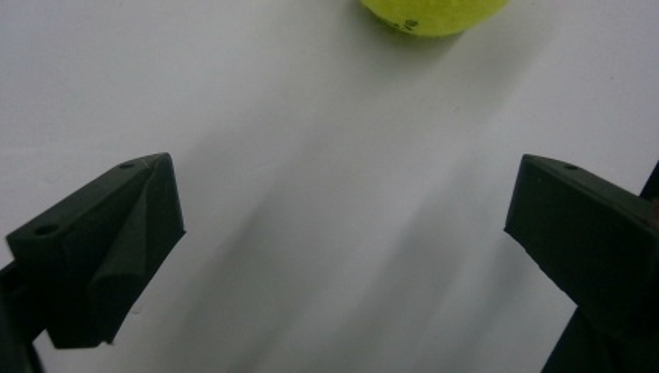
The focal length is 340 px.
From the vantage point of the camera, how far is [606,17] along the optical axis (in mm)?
138

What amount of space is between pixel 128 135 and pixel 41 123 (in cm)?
3.2

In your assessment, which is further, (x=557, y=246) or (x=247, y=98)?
(x=247, y=98)

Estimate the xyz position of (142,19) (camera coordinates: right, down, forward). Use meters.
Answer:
(-0.074, -0.066, 0.132)

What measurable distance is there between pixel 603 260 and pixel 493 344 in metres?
0.054

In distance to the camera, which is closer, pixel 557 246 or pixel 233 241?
pixel 557 246

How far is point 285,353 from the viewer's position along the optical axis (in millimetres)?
103

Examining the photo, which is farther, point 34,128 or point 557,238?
point 34,128

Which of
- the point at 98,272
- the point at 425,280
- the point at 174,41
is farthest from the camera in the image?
the point at 174,41

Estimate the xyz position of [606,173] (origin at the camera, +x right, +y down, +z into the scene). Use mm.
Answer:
(101, -5, 121)

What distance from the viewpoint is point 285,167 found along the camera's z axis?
119 millimetres

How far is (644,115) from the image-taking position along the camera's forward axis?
0.127 m

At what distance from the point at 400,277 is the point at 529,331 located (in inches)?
1.73

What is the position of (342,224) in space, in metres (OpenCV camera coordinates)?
(0.005, 0.013, 0.114)

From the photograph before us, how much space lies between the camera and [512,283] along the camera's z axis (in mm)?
110

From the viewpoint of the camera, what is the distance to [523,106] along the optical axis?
127 mm

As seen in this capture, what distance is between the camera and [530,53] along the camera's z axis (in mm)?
133

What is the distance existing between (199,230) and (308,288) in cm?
4.1

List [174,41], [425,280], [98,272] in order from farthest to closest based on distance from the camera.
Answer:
1. [174,41]
2. [425,280]
3. [98,272]

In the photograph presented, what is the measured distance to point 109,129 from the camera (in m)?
0.120

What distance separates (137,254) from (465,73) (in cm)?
12.5

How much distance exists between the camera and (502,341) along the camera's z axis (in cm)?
10.5

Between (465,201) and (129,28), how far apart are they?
0.143 metres
